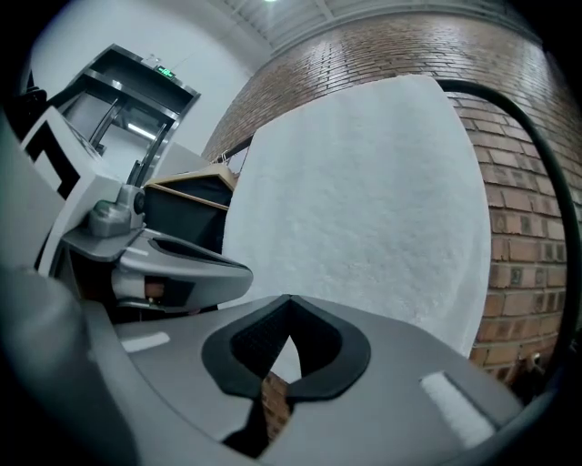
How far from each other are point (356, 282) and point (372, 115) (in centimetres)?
21.5

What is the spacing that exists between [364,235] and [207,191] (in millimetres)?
464

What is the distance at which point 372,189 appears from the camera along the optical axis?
0.422 feet

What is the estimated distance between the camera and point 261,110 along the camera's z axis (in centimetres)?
84.6

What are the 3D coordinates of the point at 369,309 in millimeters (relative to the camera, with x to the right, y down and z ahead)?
(72, 73, 106)

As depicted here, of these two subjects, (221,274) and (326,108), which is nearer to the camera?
(221,274)

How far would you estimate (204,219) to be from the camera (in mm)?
386

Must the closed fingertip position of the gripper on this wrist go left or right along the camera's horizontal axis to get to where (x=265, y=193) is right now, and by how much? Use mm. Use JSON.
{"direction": "left", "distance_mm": 37}

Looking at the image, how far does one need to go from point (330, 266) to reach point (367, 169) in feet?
0.375

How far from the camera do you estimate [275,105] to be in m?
0.745

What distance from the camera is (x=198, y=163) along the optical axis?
960mm

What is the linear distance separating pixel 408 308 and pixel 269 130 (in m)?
0.387

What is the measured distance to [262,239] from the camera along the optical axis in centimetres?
20.6

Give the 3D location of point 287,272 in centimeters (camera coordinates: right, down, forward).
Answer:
(-0.4, 5.2, 16.7)

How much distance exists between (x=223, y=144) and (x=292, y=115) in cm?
123.8

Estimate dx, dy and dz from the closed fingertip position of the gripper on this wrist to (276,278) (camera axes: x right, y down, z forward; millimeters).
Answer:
(-12, 9, 68)

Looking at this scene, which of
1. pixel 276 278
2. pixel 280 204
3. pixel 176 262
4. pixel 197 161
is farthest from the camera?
pixel 197 161

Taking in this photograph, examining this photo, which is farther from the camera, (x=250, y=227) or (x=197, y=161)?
(x=197, y=161)

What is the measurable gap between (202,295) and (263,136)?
343mm

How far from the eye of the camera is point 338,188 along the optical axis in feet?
0.499

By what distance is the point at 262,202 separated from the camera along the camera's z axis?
22.7 centimetres

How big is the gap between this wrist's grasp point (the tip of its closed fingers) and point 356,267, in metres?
0.074

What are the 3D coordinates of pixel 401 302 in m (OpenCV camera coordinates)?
(0.095, 0.062, 0.092)

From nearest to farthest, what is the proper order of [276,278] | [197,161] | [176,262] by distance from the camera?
[176,262] → [276,278] → [197,161]

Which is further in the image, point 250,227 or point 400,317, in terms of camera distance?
point 250,227

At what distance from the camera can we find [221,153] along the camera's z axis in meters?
1.056

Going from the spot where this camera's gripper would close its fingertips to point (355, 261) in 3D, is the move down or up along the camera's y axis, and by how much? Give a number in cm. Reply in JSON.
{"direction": "up", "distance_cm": 2.3}
